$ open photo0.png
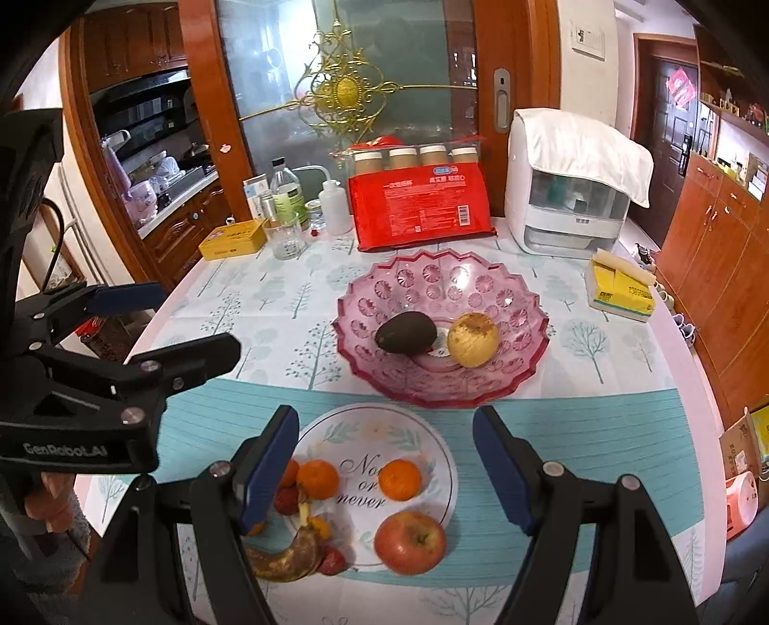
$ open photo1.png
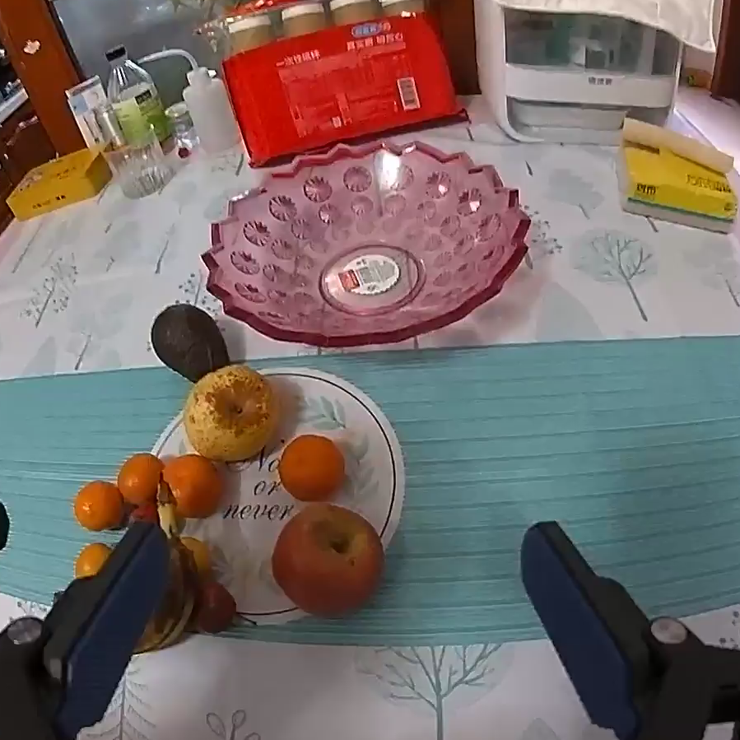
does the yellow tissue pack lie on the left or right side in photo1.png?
Left.
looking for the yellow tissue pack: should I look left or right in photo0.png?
Right.
